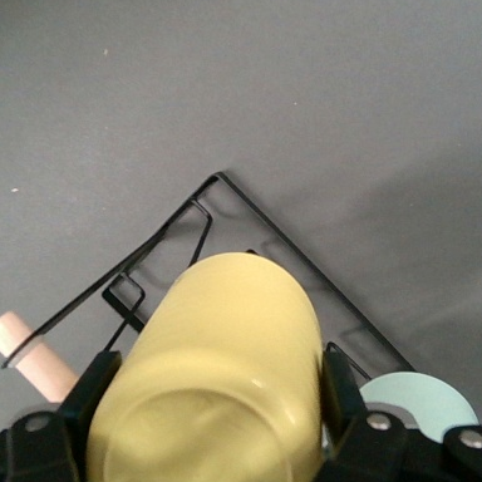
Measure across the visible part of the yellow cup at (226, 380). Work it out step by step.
True span ≈ 5.7 cm
Edges: (113, 380), (319, 380)
Span in pixels = 319 − 113 = 206 px
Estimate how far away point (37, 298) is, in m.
0.38
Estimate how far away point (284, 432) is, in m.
0.12
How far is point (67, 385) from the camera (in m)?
0.22
